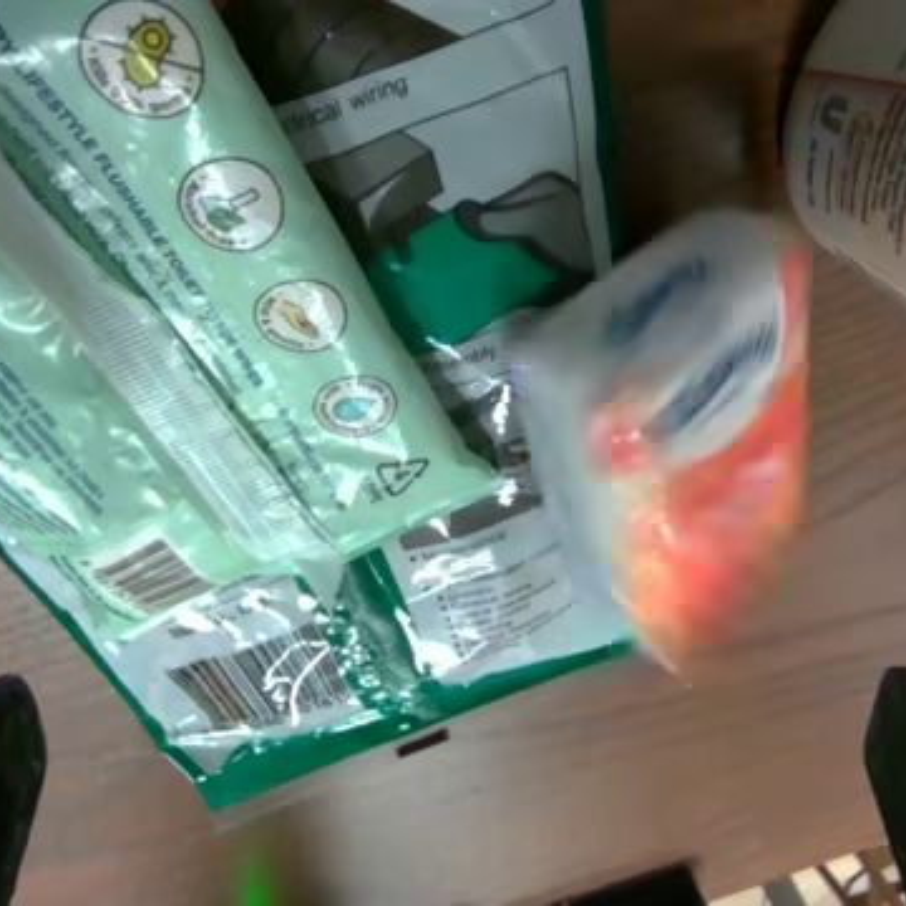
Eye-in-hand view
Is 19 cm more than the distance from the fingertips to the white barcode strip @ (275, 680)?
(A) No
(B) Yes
(B)
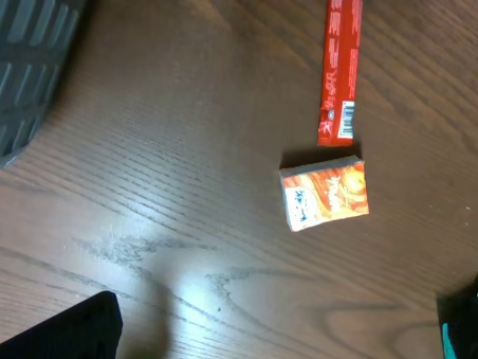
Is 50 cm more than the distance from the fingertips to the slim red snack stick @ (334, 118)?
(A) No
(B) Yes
(B)
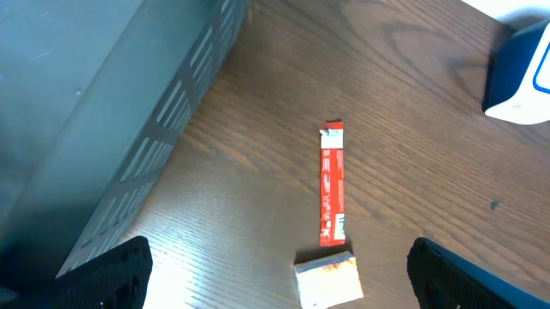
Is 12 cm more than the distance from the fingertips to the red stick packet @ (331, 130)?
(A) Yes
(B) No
(B)
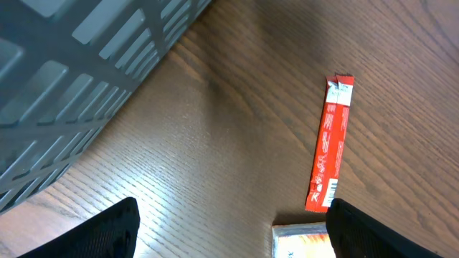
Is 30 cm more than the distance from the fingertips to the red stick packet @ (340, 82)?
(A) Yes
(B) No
(A)
